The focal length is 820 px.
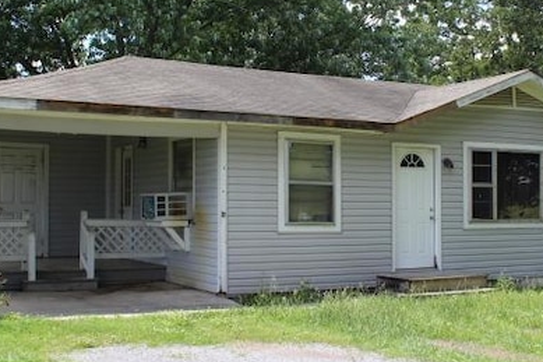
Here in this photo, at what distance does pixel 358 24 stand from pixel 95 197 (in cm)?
1212

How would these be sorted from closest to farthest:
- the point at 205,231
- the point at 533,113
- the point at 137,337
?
the point at 137,337
the point at 205,231
the point at 533,113

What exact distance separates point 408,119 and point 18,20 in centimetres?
1375

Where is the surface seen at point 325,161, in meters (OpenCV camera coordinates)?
(0.78, -0.28, 11.72)

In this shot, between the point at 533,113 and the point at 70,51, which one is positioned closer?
the point at 533,113

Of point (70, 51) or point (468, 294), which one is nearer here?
point (468, 294)

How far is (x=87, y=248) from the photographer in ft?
38.7

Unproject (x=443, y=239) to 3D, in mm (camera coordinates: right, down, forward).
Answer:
(2693, 921, 12697)

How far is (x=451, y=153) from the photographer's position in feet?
41.9

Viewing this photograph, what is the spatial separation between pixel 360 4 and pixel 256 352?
1863 cm

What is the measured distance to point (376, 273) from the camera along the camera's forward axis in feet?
39.5

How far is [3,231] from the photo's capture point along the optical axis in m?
11.0

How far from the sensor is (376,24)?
24.8 metres

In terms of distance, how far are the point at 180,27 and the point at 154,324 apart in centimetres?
1471

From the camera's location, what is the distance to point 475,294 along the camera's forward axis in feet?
37.9

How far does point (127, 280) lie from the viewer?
40.1ft

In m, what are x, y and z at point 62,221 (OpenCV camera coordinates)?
(-3.59, 0.69, 14.37)

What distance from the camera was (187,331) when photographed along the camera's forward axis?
27.5ft

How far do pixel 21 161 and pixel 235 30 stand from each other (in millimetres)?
11688

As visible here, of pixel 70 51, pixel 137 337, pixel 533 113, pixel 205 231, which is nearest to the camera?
pixel 137 337

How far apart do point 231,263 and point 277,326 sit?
2.22 meters

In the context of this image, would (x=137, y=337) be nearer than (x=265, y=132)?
Yes

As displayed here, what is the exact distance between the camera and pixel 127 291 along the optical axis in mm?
11390
